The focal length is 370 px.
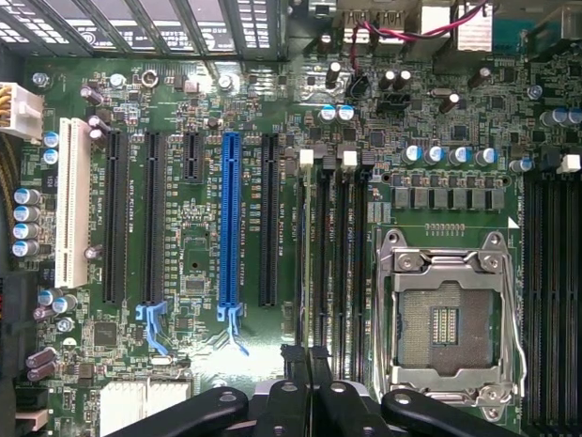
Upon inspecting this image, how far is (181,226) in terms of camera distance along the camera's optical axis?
20.1cm

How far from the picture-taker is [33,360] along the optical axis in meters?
0.187

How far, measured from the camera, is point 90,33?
0.589 ft

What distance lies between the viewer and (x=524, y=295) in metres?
0.204

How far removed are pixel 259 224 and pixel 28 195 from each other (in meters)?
0.123

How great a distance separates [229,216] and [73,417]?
13.8cm

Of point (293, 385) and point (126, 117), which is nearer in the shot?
point (293, 385)

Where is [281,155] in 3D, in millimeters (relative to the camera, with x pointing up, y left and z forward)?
(34, 5, 203)

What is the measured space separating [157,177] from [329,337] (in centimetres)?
12.7

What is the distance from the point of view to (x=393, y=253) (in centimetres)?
20.1

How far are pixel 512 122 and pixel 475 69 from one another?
3.6 cm

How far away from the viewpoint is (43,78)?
20.0cm

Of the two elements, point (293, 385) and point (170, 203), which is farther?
point (170, 203)

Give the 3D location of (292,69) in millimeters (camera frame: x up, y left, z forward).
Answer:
(83, -1, 205)

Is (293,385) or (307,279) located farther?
(307,279)

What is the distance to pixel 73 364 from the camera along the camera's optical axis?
19.7cm

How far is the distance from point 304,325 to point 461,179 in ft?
0.387

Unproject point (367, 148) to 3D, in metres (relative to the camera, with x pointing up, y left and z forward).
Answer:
(0.038, -0.042, 0.204)

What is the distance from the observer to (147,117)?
0.663ft

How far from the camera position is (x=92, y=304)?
19.9cm

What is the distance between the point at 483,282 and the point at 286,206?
11.4 centimetres
